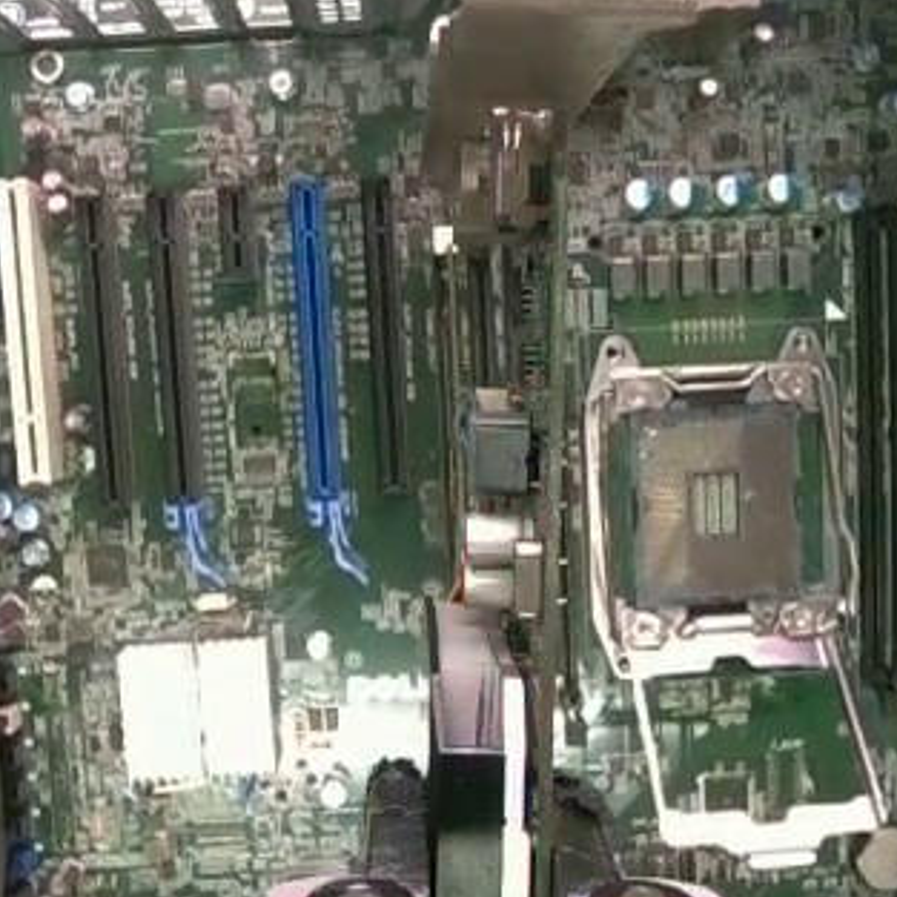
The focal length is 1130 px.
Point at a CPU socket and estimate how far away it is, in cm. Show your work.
Location: (712, 485)
Edge pixels: (707, 365), (724, 657)
Size in pixels = √((724 - 707)² + (657 - 365)²) = 292 px
Real size ≈ 8.7 cm
Distance = focal length · real size / size in pixels = 1130 · 8.7 / 292 = 33.7 cm
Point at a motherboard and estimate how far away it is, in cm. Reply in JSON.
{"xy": [236, 362], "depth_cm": 33.2}
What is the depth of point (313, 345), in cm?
32.4
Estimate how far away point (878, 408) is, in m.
0.335
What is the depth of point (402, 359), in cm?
33.2
